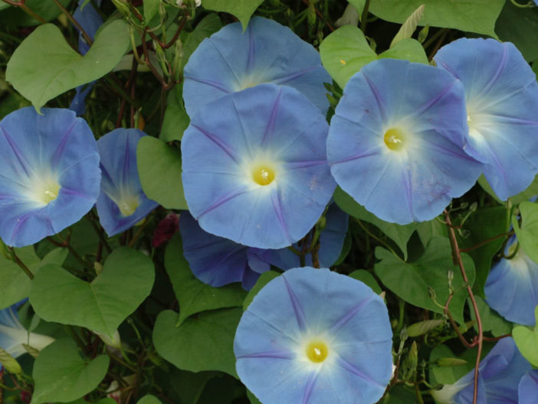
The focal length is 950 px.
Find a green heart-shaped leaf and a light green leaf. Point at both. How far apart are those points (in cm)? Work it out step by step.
Green heart-shaped leaf: at (96, 293), depth ≈ 50.7 cm
Light green leaf: at (62, 61), depth ≈ 51.3 cm
Gap across the image ≈ 12.6 cm
Depth gap = 51.3 − 50.7 = 0.6 cm
Distance = √(gap across the image² + depth gap²) = √(12.6² + 0.6²) = 12.6 cm
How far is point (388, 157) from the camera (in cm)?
46.6
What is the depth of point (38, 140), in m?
0.514
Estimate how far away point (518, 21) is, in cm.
55.2
